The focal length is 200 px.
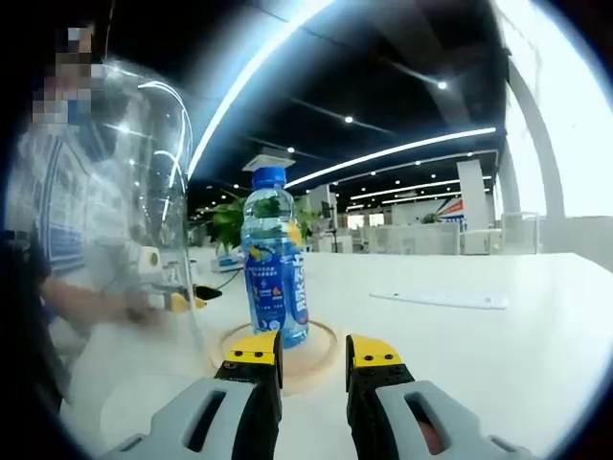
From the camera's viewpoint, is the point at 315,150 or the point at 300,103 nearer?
the point at 300,103

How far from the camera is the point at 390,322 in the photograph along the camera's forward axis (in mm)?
272

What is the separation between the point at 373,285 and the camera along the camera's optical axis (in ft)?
1.621

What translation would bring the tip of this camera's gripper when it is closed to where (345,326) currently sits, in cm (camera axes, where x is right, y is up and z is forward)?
(3.8, -8.2, 15.4)

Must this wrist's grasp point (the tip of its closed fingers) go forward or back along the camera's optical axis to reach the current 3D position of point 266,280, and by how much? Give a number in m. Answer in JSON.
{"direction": "forward", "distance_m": 0.074}

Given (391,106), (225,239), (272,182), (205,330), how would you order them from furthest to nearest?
(391,106) > (225,239) > (205,330) > (272,182)

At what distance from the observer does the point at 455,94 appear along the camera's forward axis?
1.769 metres

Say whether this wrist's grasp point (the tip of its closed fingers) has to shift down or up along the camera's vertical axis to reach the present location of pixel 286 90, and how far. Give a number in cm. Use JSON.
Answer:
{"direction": "up", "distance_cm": 193.7}

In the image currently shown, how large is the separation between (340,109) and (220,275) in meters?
2.805

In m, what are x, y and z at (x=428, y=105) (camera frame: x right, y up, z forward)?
(1.720, 1.916, 2.171)

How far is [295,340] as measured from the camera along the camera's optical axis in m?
0.211

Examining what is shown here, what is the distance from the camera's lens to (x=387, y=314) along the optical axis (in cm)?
30.2

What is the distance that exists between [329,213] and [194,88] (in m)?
3.646

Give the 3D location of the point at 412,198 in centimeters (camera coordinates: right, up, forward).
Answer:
(257.9, 93.8, 471.8)

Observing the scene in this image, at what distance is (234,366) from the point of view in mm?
68

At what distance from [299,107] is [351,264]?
2588 millimetres

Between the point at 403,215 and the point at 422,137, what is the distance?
7.221 feet

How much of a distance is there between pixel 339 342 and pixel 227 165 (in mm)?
4425

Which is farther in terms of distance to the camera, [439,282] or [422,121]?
[422,121]

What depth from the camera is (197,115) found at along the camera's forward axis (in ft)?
7.190

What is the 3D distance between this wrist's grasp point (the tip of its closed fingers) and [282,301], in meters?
0.091

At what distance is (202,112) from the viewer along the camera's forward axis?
7.109ft

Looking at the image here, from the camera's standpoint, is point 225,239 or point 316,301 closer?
point 316,301

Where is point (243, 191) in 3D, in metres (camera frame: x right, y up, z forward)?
(-1.777, 1.139, 4.942)

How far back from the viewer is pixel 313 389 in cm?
14.1

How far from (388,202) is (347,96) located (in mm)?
3114

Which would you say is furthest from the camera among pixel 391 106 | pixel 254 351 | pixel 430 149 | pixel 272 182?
pixel 430 149
